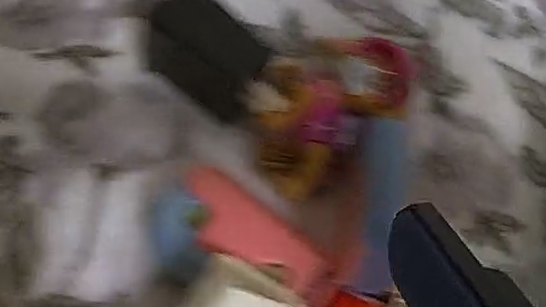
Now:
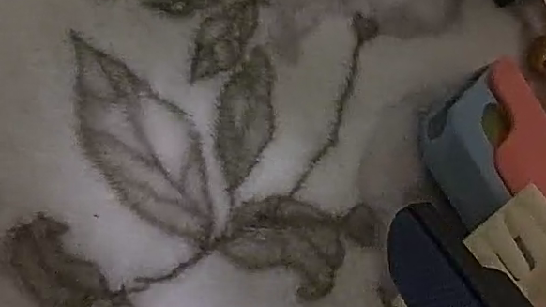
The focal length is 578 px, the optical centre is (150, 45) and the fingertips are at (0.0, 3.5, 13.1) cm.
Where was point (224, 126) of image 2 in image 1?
[11, 255]
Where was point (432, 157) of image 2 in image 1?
[162, 251]
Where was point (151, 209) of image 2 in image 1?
out of view
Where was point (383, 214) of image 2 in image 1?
[132, 296]
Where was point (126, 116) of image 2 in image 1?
out of view
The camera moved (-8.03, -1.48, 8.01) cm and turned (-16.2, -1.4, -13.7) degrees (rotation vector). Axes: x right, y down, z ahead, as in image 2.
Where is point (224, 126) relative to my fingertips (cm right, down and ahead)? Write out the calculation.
Match in image 1: (11, 255)
Lens distortion: too large to triangulate
Depth by eye ≈ 14.8 cm
Right of the camera = (x − centre x) × depth ÷ focal length = (224 − 150) × 14.8 ÷ 578 = 1.9 cm
Down from the camera = (y − centre y) × depth ÷ focal length = (126 − 45) × 14.8 ÷ 578 = 2.1 cm
From the fingertips = (right, down, depth) − fingertips = (1.9, 2.1, 14.8) − (0.0, 3.5, 13.1) = (1.9, -1.4, 1.7) cm
Between the fingers? no
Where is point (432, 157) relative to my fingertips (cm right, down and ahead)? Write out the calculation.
Match in image 1: (162, 251)
Lens distortion: too large to triangulate
Depth by eye ≈ 14.2 cm
Right of the camera ≈ 7.7 cm
Down from the camera ≈ 3.0 cm
From the fingertips = (right, down, depth) − fingertips = (7.7, 3.0, 14.2) − (0.0, 3.5, 13.1) = (7.7, -0.5, 1.1) cm
Between the fingers? no
